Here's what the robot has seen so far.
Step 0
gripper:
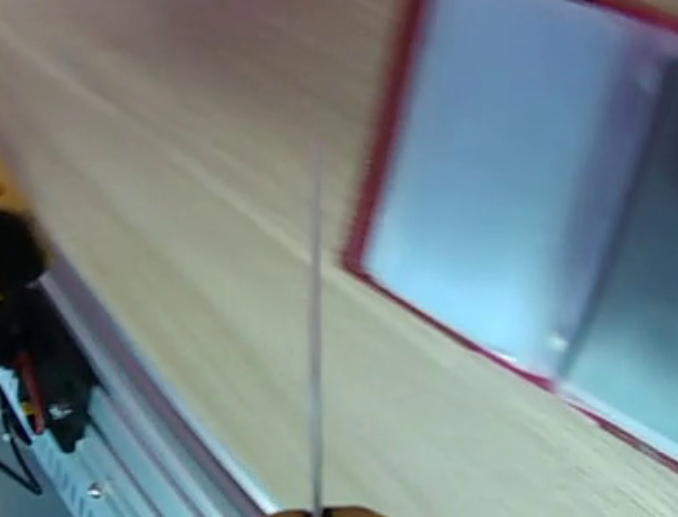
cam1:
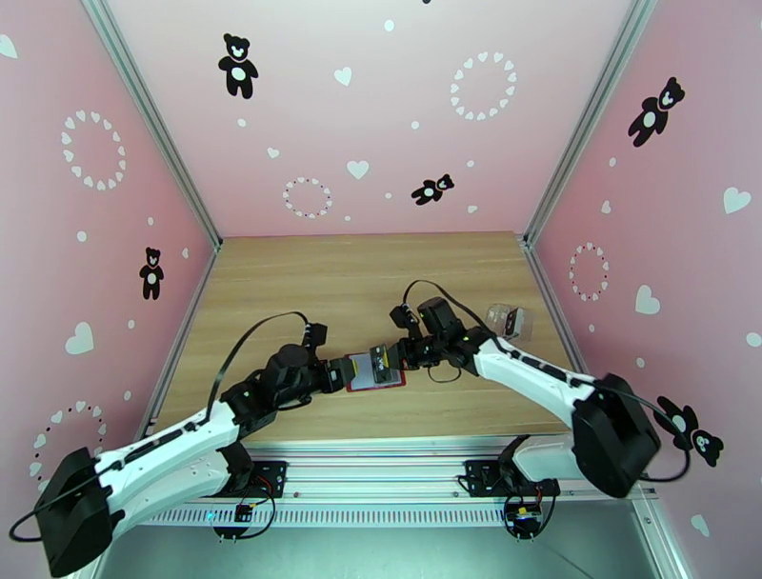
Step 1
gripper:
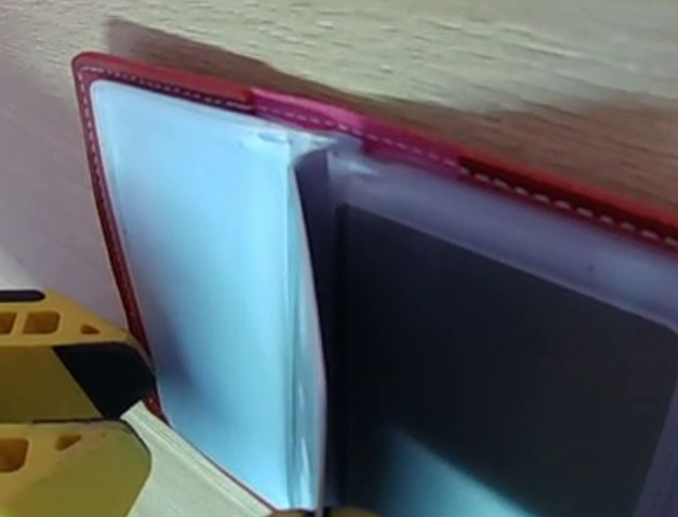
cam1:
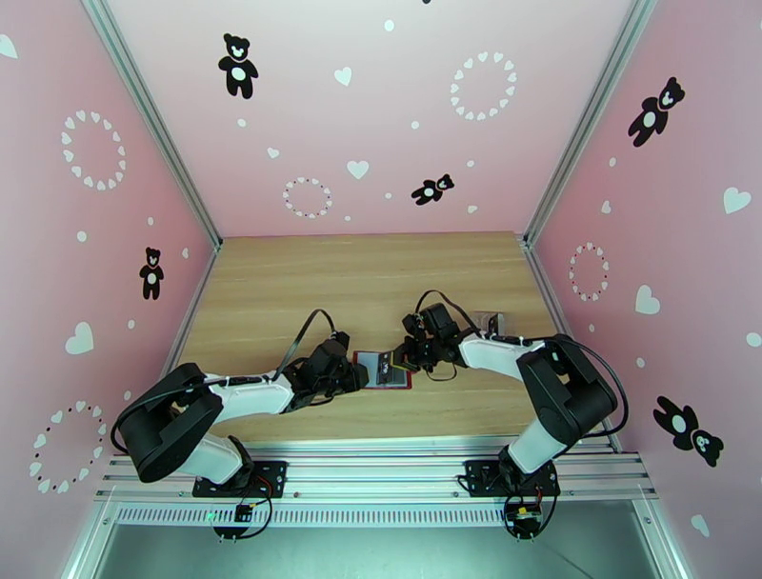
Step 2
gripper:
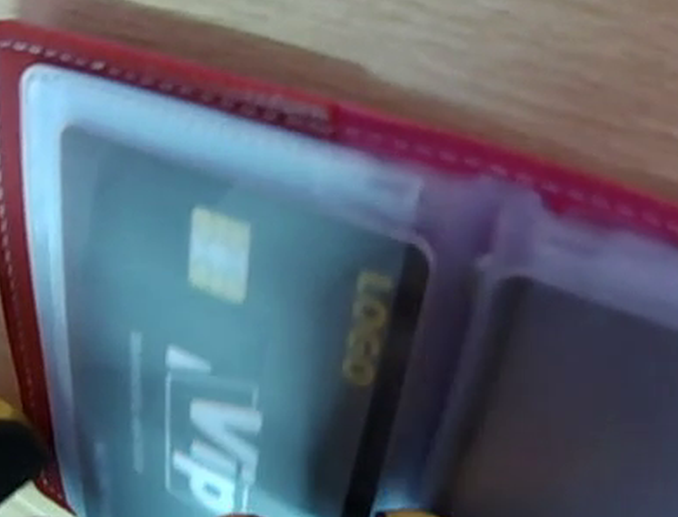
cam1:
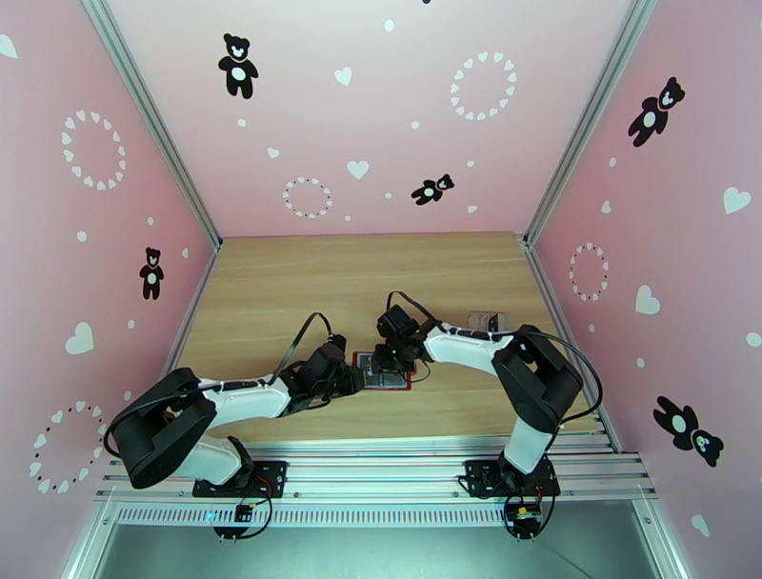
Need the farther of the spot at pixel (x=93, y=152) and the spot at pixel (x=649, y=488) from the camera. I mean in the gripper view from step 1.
the spot at pixel (x=93, y=152)
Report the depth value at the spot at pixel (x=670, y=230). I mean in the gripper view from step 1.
7.7 cm
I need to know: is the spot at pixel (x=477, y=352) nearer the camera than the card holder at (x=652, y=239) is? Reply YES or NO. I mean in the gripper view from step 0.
NO
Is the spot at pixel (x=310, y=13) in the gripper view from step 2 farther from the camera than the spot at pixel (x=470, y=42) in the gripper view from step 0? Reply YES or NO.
NO
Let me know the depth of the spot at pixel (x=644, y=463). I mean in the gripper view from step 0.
17.8 cm
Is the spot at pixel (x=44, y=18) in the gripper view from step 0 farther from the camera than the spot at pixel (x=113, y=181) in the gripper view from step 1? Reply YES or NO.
YES
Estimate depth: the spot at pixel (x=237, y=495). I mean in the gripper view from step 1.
19.1 cm
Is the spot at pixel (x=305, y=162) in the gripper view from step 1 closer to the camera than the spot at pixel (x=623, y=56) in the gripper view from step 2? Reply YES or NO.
NO
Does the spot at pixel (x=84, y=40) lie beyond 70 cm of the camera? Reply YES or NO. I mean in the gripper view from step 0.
NO
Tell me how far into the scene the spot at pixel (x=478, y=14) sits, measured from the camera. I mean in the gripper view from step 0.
19.1 cm
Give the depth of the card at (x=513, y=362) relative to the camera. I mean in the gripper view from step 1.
9.1 cm
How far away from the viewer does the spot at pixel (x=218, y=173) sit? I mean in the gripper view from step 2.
8.6 cm
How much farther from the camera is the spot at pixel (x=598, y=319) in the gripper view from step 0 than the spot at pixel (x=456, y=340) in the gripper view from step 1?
8.0 cm
